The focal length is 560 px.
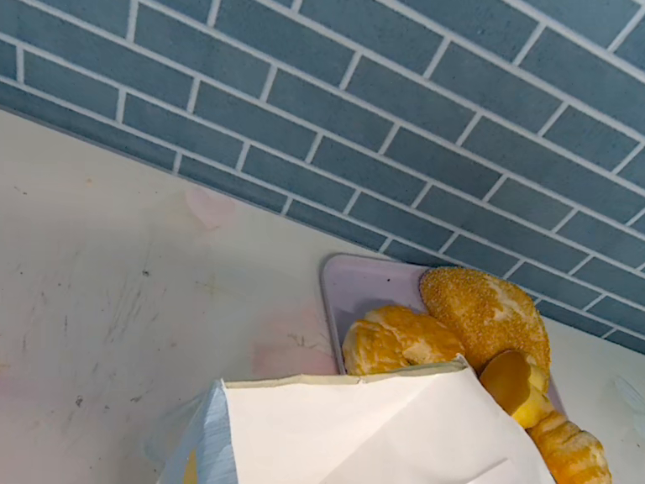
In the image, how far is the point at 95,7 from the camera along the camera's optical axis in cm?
51.6

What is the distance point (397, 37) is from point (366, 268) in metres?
0.21

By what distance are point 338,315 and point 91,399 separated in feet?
0.80

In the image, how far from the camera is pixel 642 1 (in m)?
0.50

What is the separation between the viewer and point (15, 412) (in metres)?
0.38

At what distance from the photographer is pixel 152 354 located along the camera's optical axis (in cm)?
45.6

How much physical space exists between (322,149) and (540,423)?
327mm

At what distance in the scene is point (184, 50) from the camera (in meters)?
0.54

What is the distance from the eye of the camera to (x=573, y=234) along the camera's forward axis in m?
0.65

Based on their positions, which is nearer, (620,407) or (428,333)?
(428,333)

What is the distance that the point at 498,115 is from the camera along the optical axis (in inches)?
22.14

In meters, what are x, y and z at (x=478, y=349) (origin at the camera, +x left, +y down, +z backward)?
(-0.156, 0.105, -0.566)

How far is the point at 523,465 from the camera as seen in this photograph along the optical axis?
20.5 cm

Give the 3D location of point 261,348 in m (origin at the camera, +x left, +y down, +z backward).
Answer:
(0.057, 0.093, -0.507)

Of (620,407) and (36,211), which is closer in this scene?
(36,211)

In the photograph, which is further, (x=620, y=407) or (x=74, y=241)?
(x=620, y=407)

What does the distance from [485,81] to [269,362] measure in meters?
0.30

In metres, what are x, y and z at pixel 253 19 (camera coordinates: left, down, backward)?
(0.059, -0.161, -0.518)

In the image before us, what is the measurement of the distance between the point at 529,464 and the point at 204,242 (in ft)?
1.35

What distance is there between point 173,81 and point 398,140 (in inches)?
8.40

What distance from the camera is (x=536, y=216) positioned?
0.63 metres
